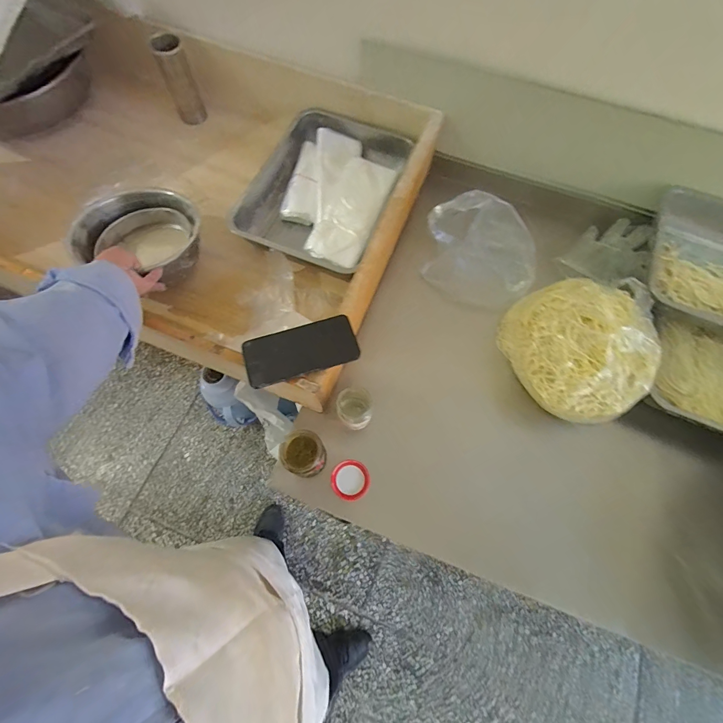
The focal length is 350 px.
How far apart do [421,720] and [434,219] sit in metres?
1.452

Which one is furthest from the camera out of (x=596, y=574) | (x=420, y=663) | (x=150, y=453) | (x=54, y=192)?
(x=150, y=453)

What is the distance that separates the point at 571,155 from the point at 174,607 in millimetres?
966

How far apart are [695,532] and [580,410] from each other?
328 mm

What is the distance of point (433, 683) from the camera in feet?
3.689

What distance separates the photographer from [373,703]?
110.1 cm

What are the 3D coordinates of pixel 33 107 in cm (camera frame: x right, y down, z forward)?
(-62.2, -48.1, 66.5)

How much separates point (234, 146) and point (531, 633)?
1.683m

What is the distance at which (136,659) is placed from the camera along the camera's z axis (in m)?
0.175

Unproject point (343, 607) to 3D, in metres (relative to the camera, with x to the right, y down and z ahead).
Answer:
(-0.061, 0.824, 1.177)

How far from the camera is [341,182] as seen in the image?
733 millimetres

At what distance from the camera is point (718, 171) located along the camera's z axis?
25.99 inches

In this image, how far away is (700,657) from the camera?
543 mm

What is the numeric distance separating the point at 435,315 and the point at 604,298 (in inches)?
11.97

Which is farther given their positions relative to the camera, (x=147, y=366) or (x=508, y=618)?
(x=147, y=366)

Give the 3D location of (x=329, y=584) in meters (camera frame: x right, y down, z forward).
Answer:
(-0.109, 0.762, 1.202)

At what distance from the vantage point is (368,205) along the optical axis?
71.0 cm

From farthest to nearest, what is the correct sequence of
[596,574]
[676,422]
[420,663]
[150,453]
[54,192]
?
[150,453], [420,663], [54,192], [676,422], [596,574]

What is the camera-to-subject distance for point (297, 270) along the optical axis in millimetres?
704

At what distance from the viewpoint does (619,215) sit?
30.32 inches

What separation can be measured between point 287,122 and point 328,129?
93 mm

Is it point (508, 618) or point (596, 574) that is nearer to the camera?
point (596, 574)

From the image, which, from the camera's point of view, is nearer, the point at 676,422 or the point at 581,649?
the point at 676,422
